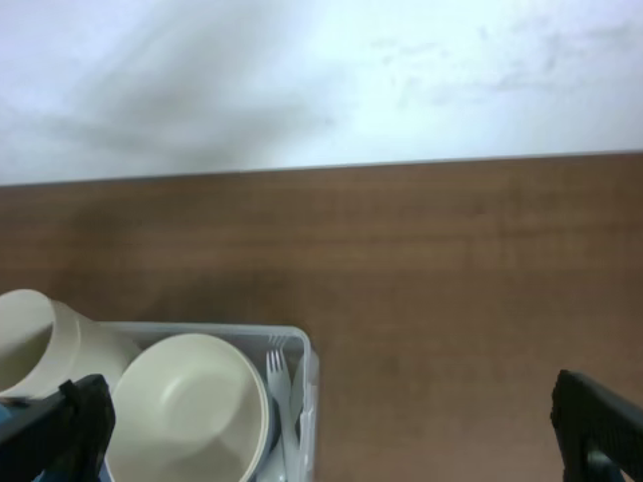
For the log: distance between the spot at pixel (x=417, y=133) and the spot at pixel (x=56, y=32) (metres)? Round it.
0.40
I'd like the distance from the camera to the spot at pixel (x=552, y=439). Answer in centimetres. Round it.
43
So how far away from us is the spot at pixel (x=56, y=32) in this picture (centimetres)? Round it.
42
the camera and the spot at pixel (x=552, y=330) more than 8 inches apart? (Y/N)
Y
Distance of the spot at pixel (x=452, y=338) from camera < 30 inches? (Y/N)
Y
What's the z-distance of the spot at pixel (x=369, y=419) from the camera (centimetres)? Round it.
47
